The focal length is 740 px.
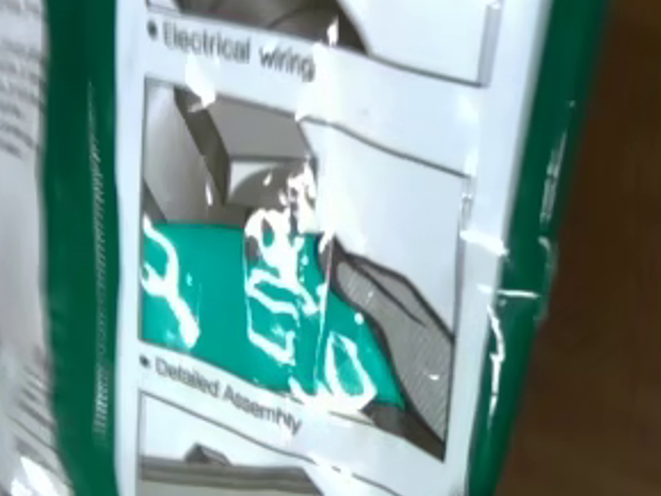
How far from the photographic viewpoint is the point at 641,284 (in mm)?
130

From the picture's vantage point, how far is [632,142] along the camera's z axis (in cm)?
12.3

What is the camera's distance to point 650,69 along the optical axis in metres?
0.119

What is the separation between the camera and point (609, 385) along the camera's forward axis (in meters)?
0.138

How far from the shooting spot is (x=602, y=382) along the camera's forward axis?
0.138m
